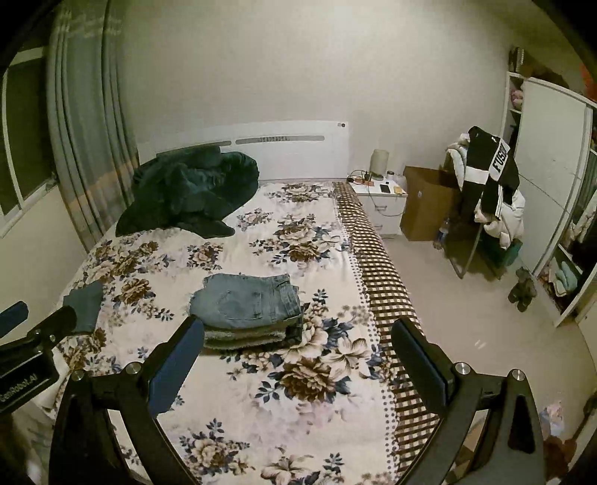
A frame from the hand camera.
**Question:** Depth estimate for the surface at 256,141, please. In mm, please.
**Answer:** 1681

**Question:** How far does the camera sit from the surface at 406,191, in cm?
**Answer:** 189.7

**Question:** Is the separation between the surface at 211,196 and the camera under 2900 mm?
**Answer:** yes

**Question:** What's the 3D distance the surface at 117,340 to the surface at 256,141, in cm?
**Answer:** 165.6

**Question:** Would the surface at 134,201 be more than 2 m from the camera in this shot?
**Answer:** no

